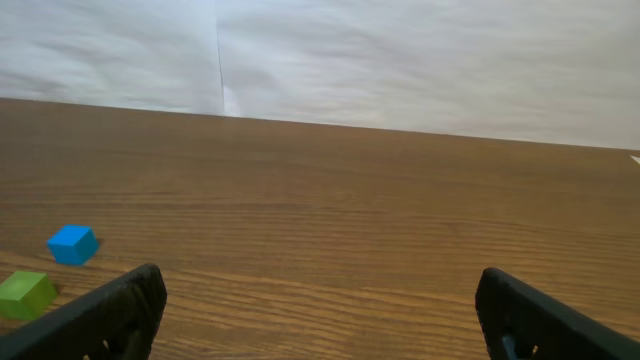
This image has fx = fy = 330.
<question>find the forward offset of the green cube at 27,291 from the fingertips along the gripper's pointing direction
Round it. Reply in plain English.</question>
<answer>Only counting the approach direction, the green cube at 27,291 is forward of the fingertip plane by 4 inches.</answer>
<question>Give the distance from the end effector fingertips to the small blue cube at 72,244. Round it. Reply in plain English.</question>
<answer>Straight-line range from the fingertips to the small blue cube at 72,244: 12 inches.</answer>
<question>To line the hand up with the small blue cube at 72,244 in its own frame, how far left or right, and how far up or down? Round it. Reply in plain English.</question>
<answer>Aligning the claw with the small blue cube at 72,244 in the end effector's frame takes 9 inches to the left and 5 inches down.</answer>
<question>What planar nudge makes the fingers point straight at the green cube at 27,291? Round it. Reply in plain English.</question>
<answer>The horizontal and vertical correction to target the green cube at 27,291 is 9 inches to the left and 5 inches down.</answer>
